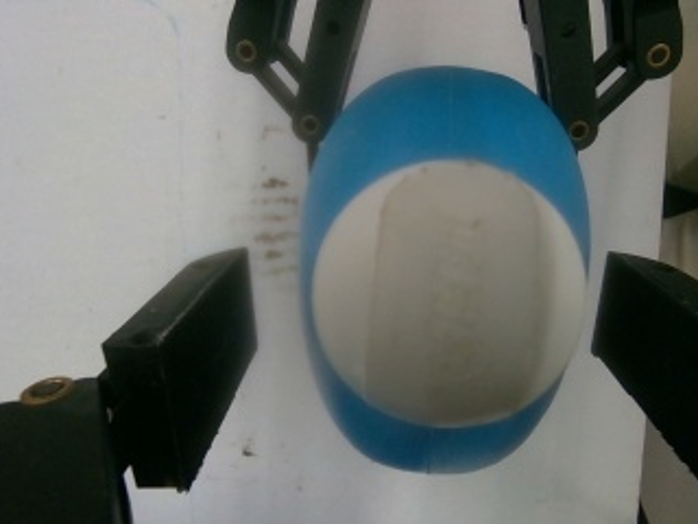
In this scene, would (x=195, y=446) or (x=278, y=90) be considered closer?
(x=195, y=446)

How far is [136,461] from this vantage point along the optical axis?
7.4cm

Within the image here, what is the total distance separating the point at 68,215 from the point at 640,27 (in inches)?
13.33

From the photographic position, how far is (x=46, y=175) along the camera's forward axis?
326 millimetres

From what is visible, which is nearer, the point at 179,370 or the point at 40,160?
the point at 179,370

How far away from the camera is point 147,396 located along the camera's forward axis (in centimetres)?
7.1

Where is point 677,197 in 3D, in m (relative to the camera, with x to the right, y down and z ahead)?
(0.323, -0.063, 0.444)

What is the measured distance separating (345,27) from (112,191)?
26.2 cm

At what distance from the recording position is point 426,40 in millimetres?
284

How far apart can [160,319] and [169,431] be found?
0.017 meters

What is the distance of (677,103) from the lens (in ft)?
1.244

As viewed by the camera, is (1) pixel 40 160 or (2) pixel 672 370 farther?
(1) pixel 40 160

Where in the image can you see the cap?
(448,295)

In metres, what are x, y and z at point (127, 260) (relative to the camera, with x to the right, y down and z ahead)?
(-0.147, -0.001, 0.324)

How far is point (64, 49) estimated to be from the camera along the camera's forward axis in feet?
1.039

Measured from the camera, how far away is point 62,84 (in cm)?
31.9

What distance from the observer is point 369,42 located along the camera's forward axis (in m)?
0.288

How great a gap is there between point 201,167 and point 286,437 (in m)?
0.187
